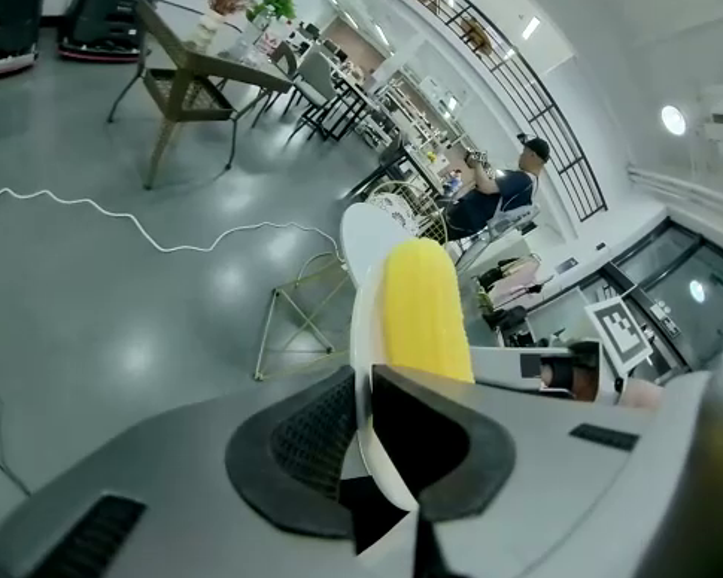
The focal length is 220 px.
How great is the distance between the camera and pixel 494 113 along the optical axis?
3.258 metres

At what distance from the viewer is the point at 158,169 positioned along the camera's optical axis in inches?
30.86

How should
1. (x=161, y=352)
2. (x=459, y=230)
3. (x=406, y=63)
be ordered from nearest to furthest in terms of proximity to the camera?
(x=161, y=352), (x=459, y=230), (x=406, y=63)

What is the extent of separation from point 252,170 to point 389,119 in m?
3.694

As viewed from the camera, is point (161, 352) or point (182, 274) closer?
point (161, 352)

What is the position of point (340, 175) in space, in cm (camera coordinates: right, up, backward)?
(-23.3, 126.2, -229.2)

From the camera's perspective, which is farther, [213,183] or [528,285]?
[528,285]

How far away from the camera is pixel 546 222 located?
4.168 meters

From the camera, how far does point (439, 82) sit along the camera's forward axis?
130.05 inches

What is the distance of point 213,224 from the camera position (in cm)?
95.0

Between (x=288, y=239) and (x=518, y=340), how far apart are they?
15.098ft

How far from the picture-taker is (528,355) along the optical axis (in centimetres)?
15.2

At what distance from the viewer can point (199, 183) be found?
0.948 metres

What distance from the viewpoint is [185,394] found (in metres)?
0.622

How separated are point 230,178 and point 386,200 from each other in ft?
3.086

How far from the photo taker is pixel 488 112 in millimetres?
3374

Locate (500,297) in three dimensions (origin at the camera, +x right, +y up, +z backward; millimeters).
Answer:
(2861, -229, -4285)

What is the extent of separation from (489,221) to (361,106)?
2318mm

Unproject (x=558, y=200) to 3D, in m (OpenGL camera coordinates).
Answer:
(4.289, 1.781, -3.724)

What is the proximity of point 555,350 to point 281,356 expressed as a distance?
97.9 centimetres

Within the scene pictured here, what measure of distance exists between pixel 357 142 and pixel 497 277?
13.130ft

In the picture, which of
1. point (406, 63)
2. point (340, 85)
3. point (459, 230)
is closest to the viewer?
point (459, 230)

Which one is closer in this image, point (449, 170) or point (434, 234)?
point (434, 234)
